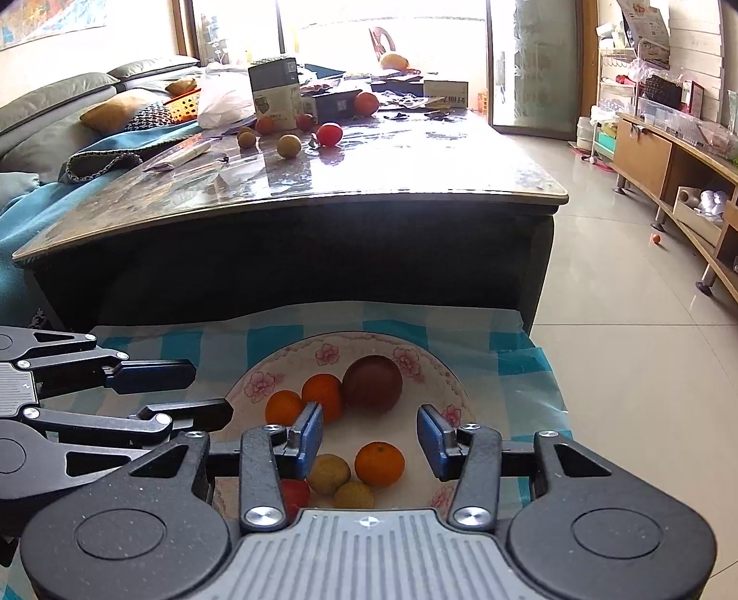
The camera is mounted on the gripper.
- Which one's further back, the surface at 498,226 or the surface at 224,45?
= surface at 224,45
- From the surface at 440,24, how far is the surface at 137,85? Give it in centimetres. Leave out the unit.
= 216
- The surface at 137,85 nearer to the lens than the surface at 506,220? Yes or no?
= no
- How far from the camera would you say the surface at 538,110 is? Give it in centimetres. Leave out the unit.
= 215
- I'm wondering how far the surface at 506,220 is from the surface at 224,45. Give it in centimetres. Leave out the unit.
= 295
- What's the camera depth reading for the surface at 440,24? Give it in centimetres. Leave out the unit.
= 211
